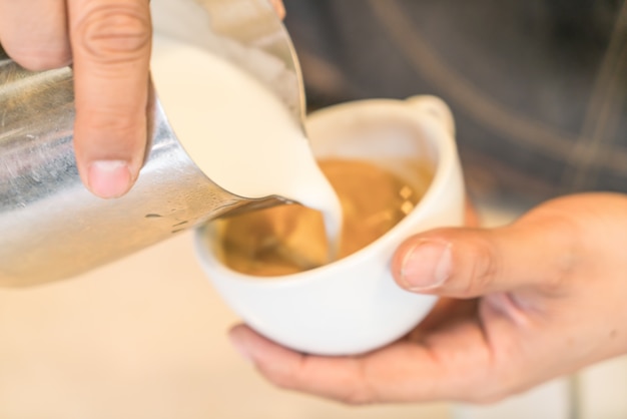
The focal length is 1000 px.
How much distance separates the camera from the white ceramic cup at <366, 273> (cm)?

31.5

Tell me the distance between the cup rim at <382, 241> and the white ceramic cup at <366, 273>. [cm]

1.1

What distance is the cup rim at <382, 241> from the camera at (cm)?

31.6

